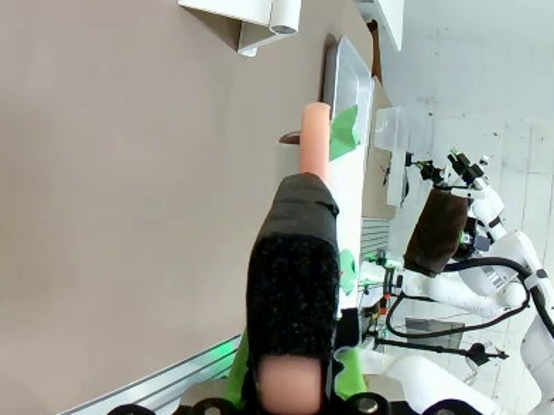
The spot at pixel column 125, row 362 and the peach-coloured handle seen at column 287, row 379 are 14 in apart.
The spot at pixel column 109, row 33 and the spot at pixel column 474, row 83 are 107 in apart.
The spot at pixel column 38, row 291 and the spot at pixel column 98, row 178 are 4 in apart.
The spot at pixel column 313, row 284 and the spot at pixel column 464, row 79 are 114 in apart.
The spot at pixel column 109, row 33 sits 14 in from the camera.
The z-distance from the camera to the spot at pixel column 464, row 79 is 106 in.
